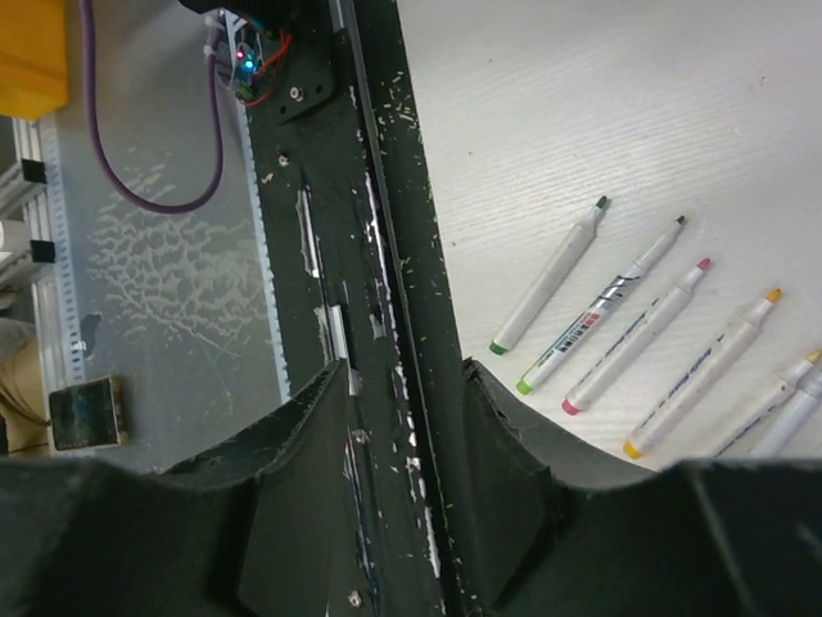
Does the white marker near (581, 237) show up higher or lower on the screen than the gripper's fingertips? higher
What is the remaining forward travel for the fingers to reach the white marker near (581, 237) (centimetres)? 13.2 centimetres
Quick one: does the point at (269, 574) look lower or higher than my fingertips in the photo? lower
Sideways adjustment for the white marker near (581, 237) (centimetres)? 10.0 centimetres right
